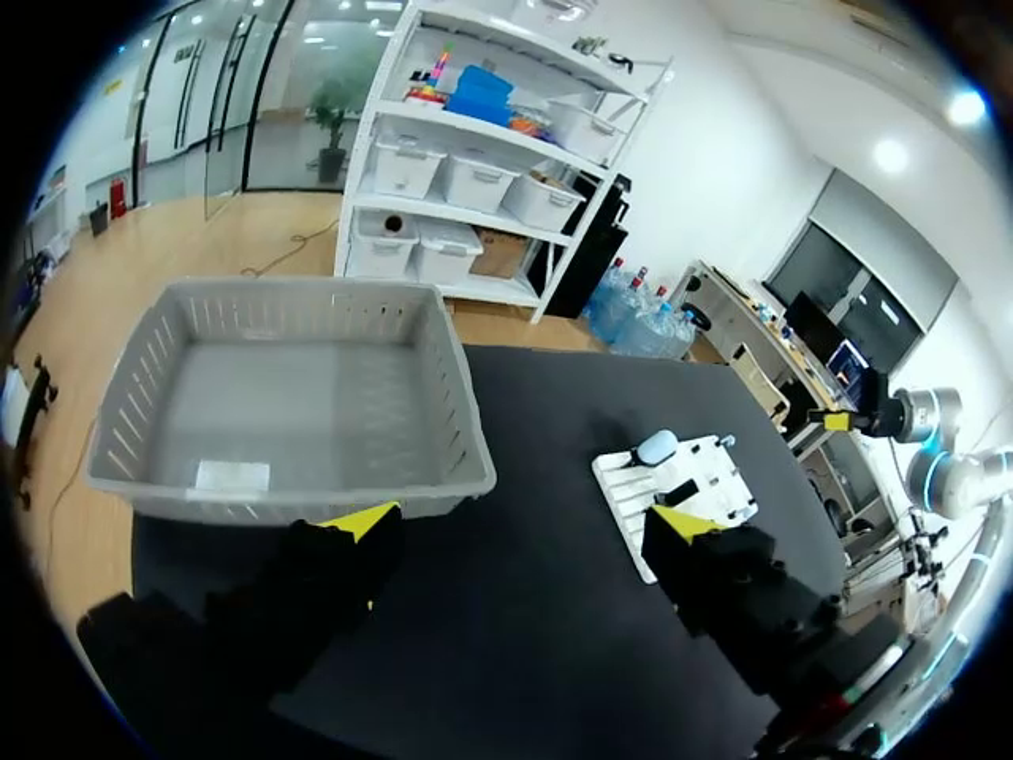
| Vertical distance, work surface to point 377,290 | 72 millimetres |
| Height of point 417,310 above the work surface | 52 millimetres |
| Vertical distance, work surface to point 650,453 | 43 millimetres |
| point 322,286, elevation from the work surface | 72 millimetres |
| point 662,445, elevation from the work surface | 56 millimetres |
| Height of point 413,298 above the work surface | 66 millimetres |
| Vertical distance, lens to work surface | 268 millimetres |
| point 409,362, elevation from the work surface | 0 millimetres |
